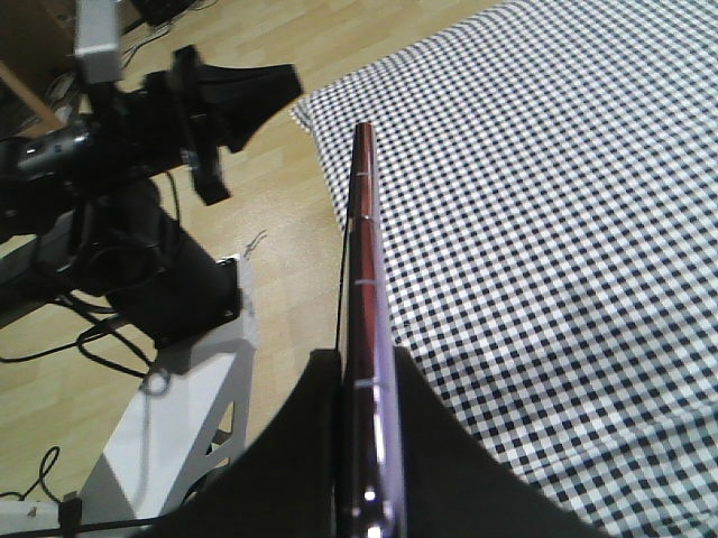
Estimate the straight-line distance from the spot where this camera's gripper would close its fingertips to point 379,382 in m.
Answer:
0.029

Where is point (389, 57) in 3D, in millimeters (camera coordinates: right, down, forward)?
(66, -437, 1258)

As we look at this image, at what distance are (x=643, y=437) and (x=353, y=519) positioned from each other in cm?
61.1

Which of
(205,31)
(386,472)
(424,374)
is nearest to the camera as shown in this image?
(386,472)

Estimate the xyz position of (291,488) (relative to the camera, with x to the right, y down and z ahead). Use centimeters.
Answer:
(-0.8, 2.7, 6.5)

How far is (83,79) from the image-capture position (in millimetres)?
364

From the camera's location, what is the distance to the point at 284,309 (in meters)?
1.552

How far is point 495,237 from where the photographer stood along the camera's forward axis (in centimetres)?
83.1

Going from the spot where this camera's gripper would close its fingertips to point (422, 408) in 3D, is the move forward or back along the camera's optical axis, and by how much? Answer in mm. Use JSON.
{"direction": "back", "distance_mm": 34}

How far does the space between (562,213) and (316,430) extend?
0.797 m

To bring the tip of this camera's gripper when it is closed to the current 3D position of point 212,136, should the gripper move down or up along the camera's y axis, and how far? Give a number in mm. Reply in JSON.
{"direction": "up", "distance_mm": 116}

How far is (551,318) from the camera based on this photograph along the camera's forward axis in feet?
2.371

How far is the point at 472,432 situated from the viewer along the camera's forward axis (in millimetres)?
673

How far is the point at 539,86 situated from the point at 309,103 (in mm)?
514

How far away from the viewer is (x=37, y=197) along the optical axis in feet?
1.356

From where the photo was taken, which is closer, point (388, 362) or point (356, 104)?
point (388, 362)

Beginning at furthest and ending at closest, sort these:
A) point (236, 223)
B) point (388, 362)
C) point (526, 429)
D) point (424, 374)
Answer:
point (236, 223)
point (424, 374)
point (526, 429)
point (388, 362)

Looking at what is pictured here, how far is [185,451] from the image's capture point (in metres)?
0.491

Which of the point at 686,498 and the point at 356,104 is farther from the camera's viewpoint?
the point at 356,104

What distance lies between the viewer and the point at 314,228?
1.712 m

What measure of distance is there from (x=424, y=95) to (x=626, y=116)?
379 millimetres

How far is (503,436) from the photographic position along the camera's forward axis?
660 millimetres

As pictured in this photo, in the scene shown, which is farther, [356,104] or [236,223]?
[236,223]

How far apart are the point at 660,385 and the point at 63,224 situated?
0.628 metres

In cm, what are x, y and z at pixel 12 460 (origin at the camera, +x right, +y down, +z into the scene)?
(-98.2, 59.3, 157.6)

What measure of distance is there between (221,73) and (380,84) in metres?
0.813

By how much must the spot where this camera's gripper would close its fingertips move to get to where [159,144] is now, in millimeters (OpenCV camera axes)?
(-150, -110, 297)
